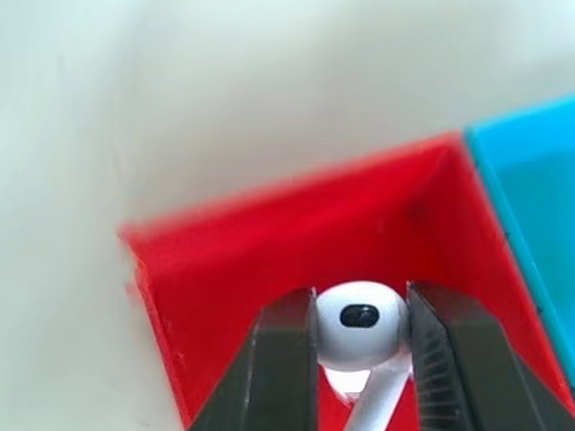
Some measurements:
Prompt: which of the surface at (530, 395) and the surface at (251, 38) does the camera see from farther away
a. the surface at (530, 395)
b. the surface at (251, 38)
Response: b. the surface at (251, 38)

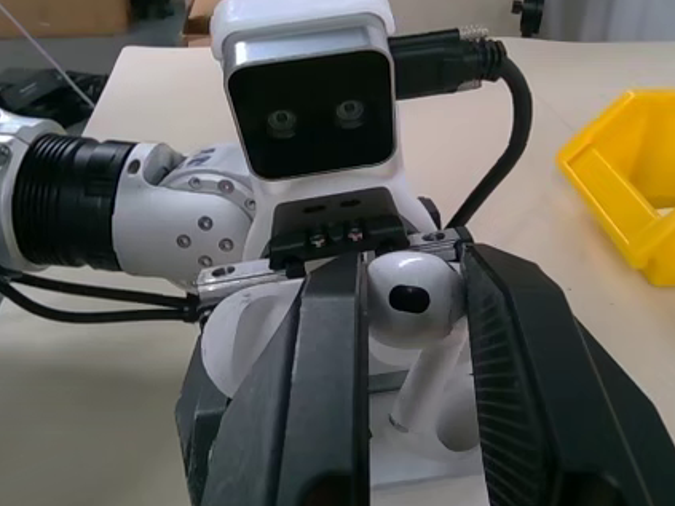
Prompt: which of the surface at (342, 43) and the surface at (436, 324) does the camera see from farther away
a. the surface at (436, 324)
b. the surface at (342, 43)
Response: b. the surface at (342, 43)

